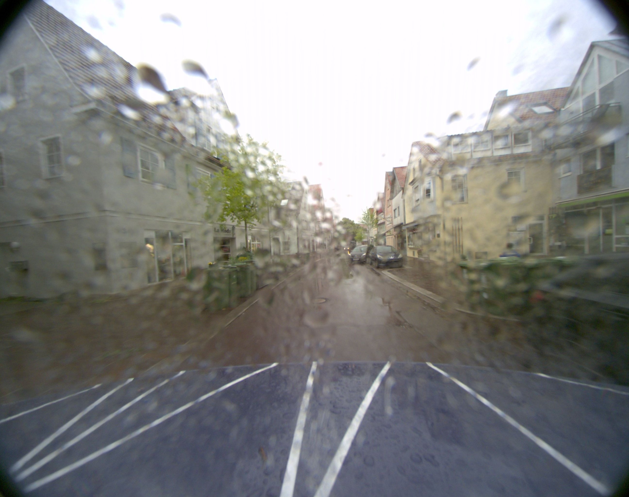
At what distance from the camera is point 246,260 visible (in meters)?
8.46

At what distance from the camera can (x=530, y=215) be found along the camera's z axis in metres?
13.8

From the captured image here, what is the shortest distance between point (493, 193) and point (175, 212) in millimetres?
18123

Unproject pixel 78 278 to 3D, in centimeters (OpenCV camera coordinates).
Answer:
(-804, 95, 750)

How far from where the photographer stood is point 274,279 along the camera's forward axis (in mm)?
10380

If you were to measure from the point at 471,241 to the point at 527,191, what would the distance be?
4376 mm

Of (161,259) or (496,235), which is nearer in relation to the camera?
(161,259)

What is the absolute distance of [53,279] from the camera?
7.79 metres

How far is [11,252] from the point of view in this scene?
8.19m

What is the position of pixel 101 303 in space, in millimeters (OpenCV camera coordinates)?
(-6864, 1679, 7061)

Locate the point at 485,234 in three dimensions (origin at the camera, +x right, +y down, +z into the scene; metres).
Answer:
(10.99, -1.04, 14.26)

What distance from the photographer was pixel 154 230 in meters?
8.75

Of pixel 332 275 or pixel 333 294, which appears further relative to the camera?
pixel 332 275

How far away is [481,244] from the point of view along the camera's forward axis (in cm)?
1434

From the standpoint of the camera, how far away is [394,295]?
24.0 feet

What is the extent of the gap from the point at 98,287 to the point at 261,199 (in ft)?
20.0

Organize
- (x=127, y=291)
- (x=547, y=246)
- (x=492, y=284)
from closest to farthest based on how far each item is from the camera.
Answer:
(x=492, y=284) → (x=127, y=291) → (x=547, y=246)

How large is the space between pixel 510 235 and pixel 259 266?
1549 centimetres

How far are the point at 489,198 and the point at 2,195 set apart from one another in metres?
23.5

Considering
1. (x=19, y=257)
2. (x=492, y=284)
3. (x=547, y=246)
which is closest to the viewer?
(x=492, y=284)

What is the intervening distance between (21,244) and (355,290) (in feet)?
40.9

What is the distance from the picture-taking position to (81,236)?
735 cm

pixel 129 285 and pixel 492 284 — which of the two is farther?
pixel 129 285
